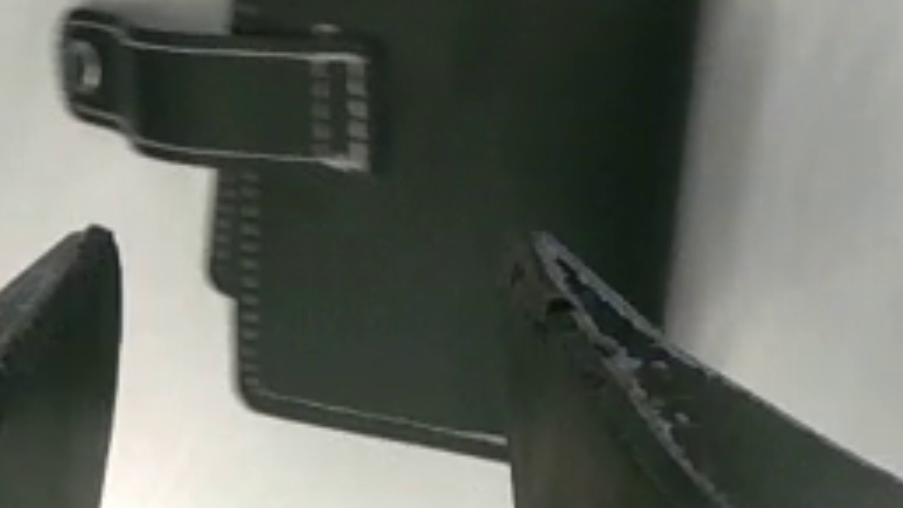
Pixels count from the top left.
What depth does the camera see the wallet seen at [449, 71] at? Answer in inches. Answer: It's 8.0 in away.
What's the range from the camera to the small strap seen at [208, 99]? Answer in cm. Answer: That's 22.2 cm.
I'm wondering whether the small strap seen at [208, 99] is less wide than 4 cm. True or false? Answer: true
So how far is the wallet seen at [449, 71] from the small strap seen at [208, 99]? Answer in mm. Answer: They're about 42 mm apart.
